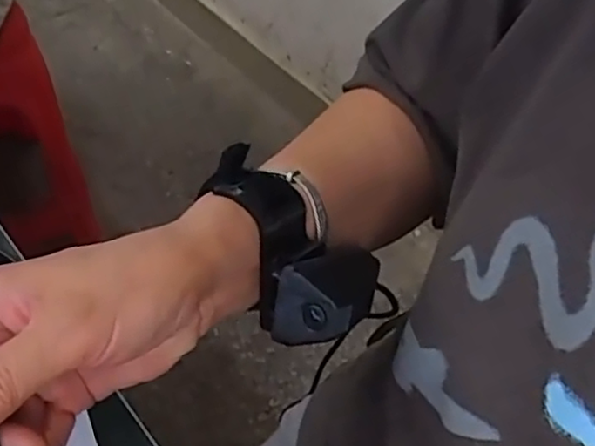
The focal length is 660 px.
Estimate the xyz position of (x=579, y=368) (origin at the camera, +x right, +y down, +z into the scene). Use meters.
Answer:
(0.090, 0.048, 0.232)

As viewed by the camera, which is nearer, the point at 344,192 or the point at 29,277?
the point at 29,277

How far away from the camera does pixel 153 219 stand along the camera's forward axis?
129.3 centimetres

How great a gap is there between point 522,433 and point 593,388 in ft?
0.111

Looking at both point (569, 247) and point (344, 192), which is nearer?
point (569, 247)

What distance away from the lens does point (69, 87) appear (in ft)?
4.785

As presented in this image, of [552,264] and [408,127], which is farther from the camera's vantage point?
[408,127]

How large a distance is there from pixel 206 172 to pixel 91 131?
0.268 metres

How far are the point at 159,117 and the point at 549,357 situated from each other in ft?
4.306

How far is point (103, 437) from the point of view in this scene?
0.272 m

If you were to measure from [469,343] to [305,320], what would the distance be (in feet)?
0.208

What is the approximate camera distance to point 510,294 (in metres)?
0.257

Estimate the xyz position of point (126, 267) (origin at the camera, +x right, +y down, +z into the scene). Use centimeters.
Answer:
(-6.4, 1.7, 23.7)

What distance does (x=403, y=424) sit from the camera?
315 millimetres

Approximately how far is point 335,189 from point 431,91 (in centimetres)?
7.0

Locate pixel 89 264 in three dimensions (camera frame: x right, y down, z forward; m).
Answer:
(-0.078, 0.016, 0.238)

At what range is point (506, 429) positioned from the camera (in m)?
0.254

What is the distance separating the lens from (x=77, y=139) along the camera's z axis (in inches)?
54.08

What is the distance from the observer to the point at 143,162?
1369mm

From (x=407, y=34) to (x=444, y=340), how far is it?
17.6cm

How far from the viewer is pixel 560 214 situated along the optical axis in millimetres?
246
